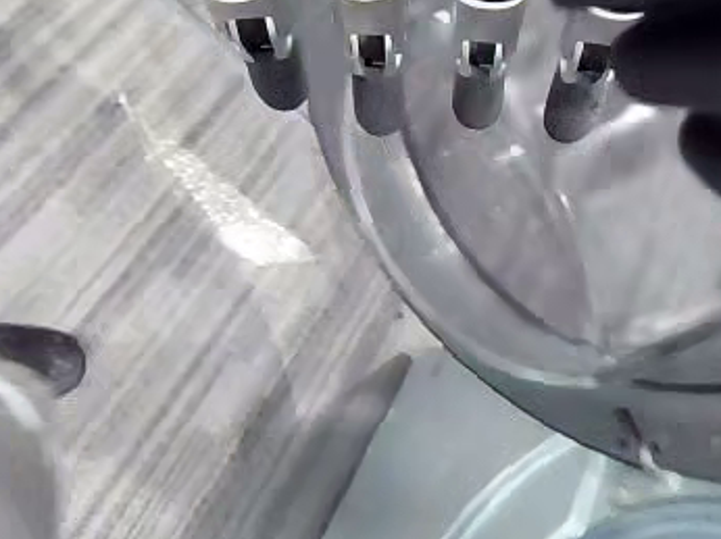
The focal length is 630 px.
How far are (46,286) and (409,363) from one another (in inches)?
14.25

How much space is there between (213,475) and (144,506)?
58 mm

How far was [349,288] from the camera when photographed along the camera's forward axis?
730 mm

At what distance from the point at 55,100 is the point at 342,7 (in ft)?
1.835

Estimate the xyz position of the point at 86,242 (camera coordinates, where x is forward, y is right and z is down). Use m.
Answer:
(0.624, -0.235, -0.027)

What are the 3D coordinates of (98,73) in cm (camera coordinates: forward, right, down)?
(63.4, -23.6, -18.3)

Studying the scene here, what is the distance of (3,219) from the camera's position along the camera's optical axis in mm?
599

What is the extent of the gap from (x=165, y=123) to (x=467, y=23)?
575 mm

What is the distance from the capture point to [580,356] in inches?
13.08

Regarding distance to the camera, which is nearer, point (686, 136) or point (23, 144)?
point (686, 136)

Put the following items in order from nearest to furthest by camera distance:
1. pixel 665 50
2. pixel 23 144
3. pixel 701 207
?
pixel 665 50 < pixel 701 207 < pixel 23 144

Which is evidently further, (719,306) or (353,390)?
(353,390)

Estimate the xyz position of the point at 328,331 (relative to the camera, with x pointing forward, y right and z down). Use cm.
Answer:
(71.6, -3.2, 6.6)

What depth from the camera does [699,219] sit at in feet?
0.919

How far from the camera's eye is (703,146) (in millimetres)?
64

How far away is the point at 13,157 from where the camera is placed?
60.3cm

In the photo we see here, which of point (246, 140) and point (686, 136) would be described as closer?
point (686, 136)

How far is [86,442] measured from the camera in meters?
0.618

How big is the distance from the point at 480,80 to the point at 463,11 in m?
0.035

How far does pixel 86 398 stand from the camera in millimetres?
620

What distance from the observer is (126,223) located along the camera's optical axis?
638mm

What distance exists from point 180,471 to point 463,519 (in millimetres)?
269

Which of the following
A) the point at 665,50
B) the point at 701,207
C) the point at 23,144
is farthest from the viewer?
the point at 23,144
